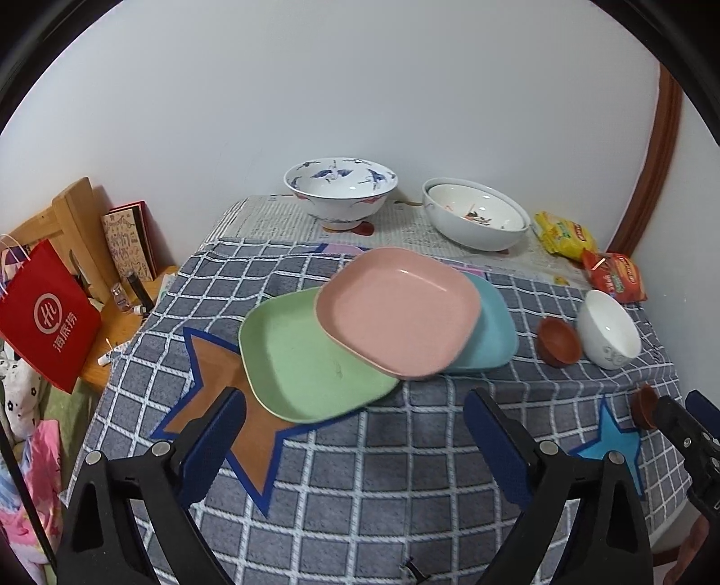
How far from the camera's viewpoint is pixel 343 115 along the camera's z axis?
402 mm

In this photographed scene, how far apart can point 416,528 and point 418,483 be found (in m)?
0.040

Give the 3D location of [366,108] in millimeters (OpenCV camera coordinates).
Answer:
(18, -360, 392)

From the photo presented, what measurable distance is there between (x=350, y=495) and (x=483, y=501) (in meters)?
0.115

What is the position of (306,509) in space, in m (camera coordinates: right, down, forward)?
(-0.039, 0.153, 0.175)

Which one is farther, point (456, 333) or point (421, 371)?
point (456, 333)

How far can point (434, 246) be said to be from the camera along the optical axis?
0.415 metres

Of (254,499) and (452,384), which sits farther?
(452,384)

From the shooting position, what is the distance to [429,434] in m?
0.223

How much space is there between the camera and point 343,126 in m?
0.418

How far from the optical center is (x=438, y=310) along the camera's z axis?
0.876ft

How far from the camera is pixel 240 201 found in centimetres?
49.6

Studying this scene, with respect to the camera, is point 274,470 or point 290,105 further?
point 290,105

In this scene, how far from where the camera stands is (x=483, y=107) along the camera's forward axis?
365mm

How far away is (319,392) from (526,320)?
28.0 cm

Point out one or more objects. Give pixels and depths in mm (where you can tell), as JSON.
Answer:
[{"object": "blue-patterned bowl", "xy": [340, 192]}, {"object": "wooden shelf", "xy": [71, 216]}, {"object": "red bag", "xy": [45, 315]}, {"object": "green plate", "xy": [297, 360], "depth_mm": 266}, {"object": "pink plate", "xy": [398, 310], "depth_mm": 277}, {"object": "teal plate", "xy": [489, 334], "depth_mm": 299}]

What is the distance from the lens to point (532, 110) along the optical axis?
344 mm

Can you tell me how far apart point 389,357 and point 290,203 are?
378mm
